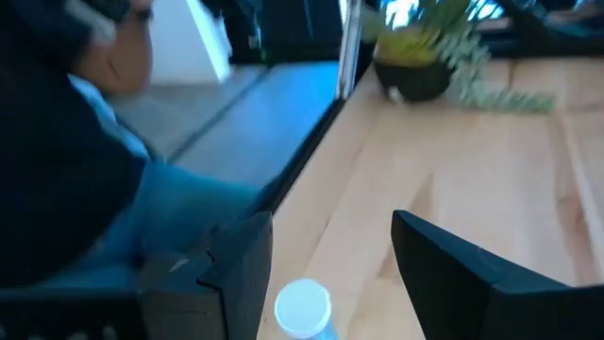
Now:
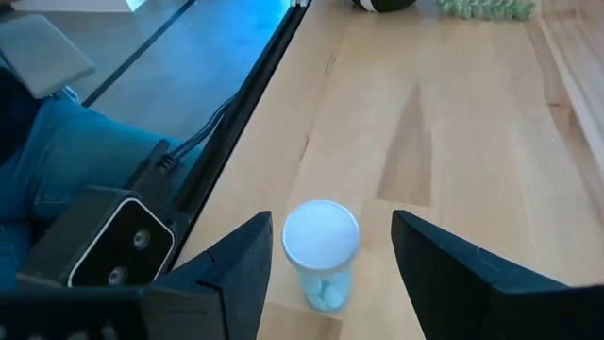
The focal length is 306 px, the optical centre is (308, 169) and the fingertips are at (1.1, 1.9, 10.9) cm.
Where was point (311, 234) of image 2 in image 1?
[298, 307]
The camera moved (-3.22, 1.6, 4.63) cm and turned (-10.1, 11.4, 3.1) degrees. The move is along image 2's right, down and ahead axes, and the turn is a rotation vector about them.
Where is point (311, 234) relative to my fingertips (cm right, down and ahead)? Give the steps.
Match in image 1: (298, 307)
Lens distortion: small
Without the rotation = (298, 307) rotated by (10.1, -11.4, -3.1) degrees = (244, 251)
Parallax in x = 244 - 311 = -67 px
Pixels from centre = 244 - 308 = -64 px
Depth = (focal length · move right - pixels from centre · move ahead) / parallax = (306 · (-3.22) - (-64) · 4.63) / (-67) = (-985.32 - (-296.32)) / (-67) = -689 / (-67) = 10.3 cm
Right of the camera = (x - centre x) · depth / focal length = (311 - 308) · 10.3 / 306 = 0.1 cm
Down from the camera = (y - centre y) · depth / focal length = (234 - 169) · 10.3 / 306 = 2.2 cm
Offset = (right, down, depth) - fingertips = (0.1, 2.2, 10.3) - (1.1, 1.9, 10.9) = (-1.0, 0.3, -0.6) cm
Between the fingers? yes
